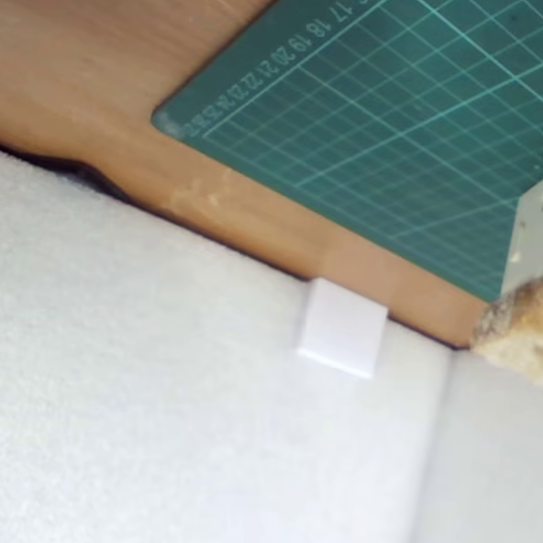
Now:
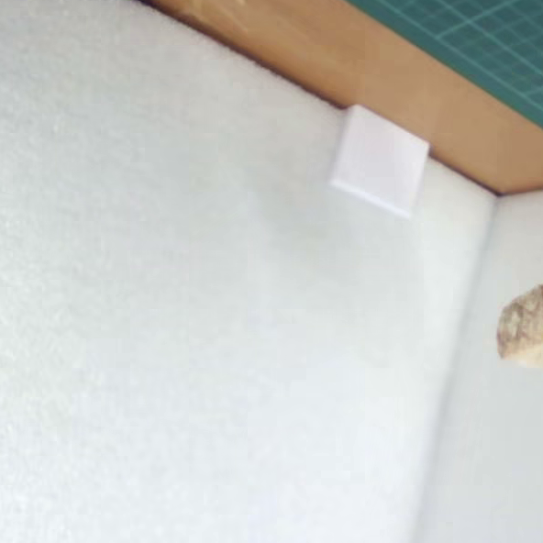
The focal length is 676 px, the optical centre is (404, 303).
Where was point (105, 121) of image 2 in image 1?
[82, 310]
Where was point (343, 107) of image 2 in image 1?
[307, 280]
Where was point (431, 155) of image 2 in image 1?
[390, 317]
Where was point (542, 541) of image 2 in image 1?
out of view
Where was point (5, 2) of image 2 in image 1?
out of view
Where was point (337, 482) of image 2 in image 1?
out of view
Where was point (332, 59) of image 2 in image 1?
[297, 245]
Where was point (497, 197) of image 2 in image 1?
[454, 351]
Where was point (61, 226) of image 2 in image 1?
[34, 411]
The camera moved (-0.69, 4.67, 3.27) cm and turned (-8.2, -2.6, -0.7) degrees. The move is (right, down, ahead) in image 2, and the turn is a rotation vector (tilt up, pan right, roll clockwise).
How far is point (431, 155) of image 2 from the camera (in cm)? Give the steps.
Match in image 1: (390, 317)
Lens distortion: small
Corrected for the turn = (390, 317) rotated by (8.2, 2.6, 0.7) degrees = (421, 220)
Shift in y = 220 − 155 = 65 px
Pixels from centre = 220 − 303 = -83 px
Depth = (focal length × move down − pixels from centre × move ahead) / shift = (676 × 4.67 − (-83) × 3.27) / 65 = (3156.92 − (-271.41)) / 65 = 3428.33 / 65 = 52.7 cm
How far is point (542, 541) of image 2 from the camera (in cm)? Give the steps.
Match in image 1: out of view, so can't triangulate
Depth by eye ≈ 45.4 cm
